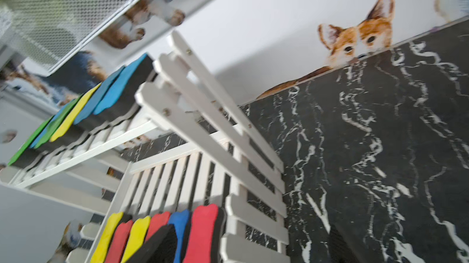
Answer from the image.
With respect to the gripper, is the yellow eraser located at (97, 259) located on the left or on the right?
The yellow eraser located at (97, 259)? left.
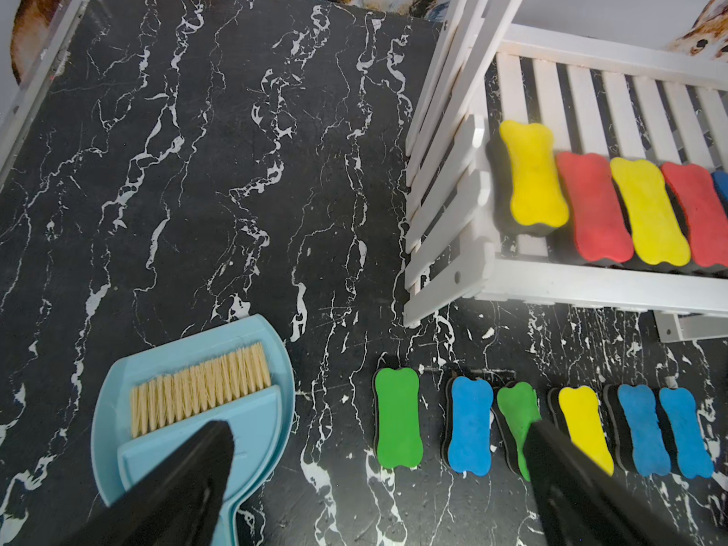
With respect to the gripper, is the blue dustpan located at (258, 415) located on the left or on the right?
The blue dustpan located at (258, 415)? left.
